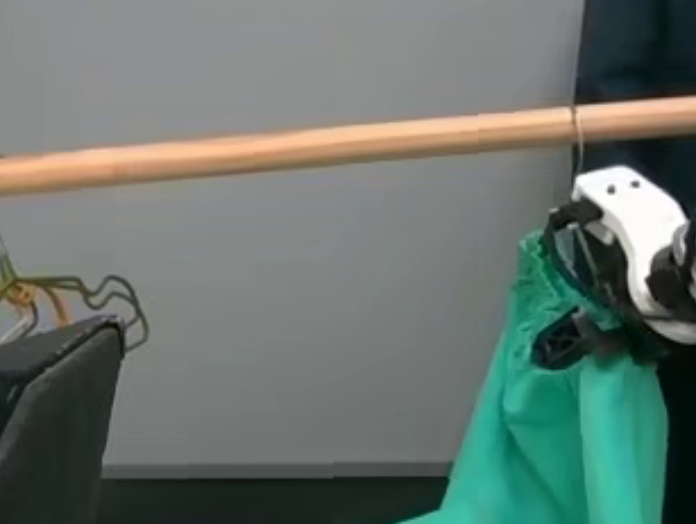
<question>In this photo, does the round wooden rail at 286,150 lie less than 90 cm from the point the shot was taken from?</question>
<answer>yes</answer>
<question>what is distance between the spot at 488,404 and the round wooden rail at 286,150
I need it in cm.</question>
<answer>22.4 cm</answer>
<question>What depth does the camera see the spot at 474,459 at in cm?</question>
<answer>62.1 cm</answer>
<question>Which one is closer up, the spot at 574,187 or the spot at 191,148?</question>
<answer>the spot at 574,187</answer>
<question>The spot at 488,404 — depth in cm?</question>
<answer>61.9 cm</answer>
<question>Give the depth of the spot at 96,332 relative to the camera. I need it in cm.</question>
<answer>9.8 cm</answer>
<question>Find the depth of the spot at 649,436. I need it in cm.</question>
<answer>52.1 cm</answer>
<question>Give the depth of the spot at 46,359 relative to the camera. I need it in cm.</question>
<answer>8.3 cm</answer>
